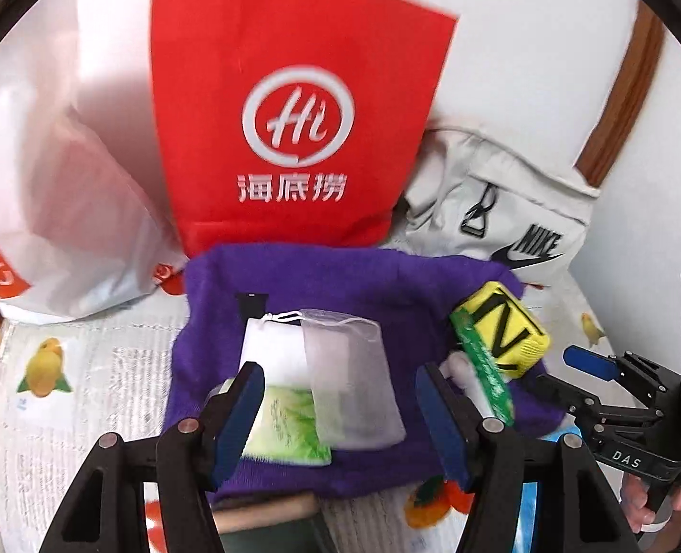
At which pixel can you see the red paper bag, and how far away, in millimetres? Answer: 298,128, 205 millimetres
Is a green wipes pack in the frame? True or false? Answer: true
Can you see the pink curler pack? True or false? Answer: false
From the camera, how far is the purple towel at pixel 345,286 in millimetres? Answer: about 281 millimetres
